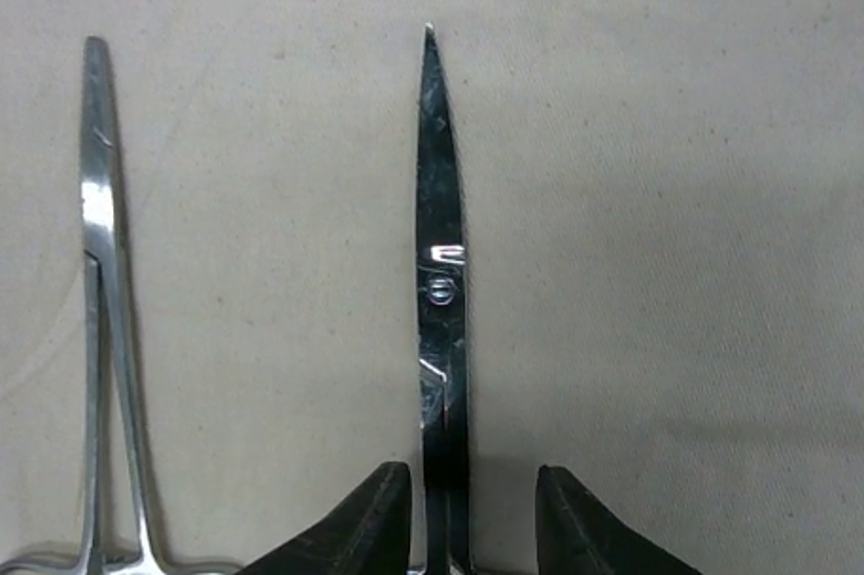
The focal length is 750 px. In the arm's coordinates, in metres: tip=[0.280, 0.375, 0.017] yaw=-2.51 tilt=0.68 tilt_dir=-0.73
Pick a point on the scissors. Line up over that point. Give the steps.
Scissors: pixel (439, 288)
Where the gripper would land: (463, 464)
Error right in the image ~ -0.005 m
Error up in the image ~ 0.036 m
Image right, in the arm's axes = (cos(yaw), sin(yaw)) = (cos(-2.51), sin(-2.51)) = (-0.807, -0.590)
Image up, in the arm's axes = (-sin(yaw), cos(yaw)) = (0.590, -0.807)
Move = error right * image right + error up * image up = -0.005 * (-0.807, -0.590) + 0.036 * (0.590, -0.807) = (0.025, -0.026) m
Goal = tip + move = (0.280, 0.375) + (0.025, -0.026) = (0.305, 0.349) m
Distance to move = sqrt(0.025**2 + (-0.026)**2) = 0.036 m
Lined up to begin with (within 0.02 m)? 0.036 >= 0.02, so no
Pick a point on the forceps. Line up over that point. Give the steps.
Forceps: pixel (104, 305)
Where the gripper would land: (463, 464)
Error right in the image ~ -0.078 m
Error up in the image ~ 0.031 m
Image right, in the arm's axes = (cos(yaw), sin(yaw)) = (cos(-2.51), sin(-2.51)) = (-0.807, -0.590)
Image up, in the arm's axes = (-sin(yaw), cos(yaw)) = (0.590, -0.807)
Move = error right * image right + error up * image up = -0.078 * (-0.807, -0.590) + 0.031 * (0.590, -0.807) = (0.081, 0.021) m
Goal = tip + move = (0.280, 0.375) + (0.081, 0.021) = (0.361, 0.396) m
Distance to move = sqrt(0.081**2 + 0.021**2) = 0.084 m
Lined up to begin with (within 0.02 m)? 0.084 >= 0.02, so no
